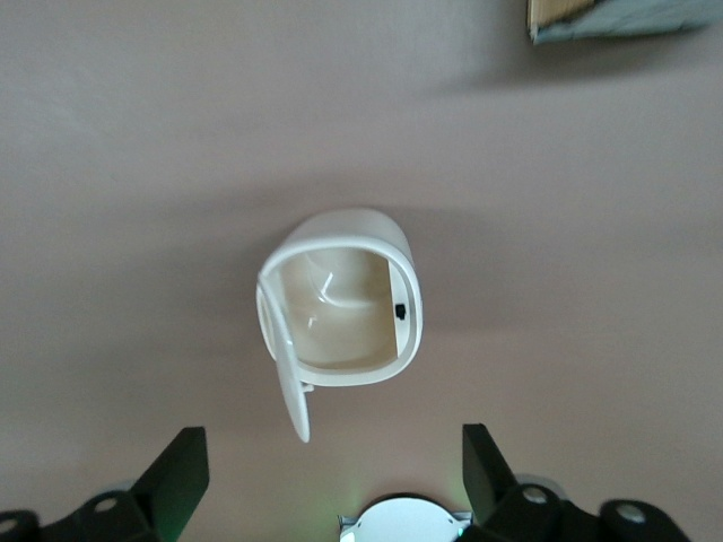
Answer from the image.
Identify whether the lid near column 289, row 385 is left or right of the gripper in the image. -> Left
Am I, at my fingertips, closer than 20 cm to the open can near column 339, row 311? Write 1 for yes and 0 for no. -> 0
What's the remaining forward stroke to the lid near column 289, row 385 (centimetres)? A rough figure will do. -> ~17 cm
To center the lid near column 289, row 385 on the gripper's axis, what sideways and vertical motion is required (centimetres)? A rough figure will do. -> 5 cm to the left, 5 cm down
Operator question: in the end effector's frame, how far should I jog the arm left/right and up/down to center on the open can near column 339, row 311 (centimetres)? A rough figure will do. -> 2 cm to the left, 3 cm down
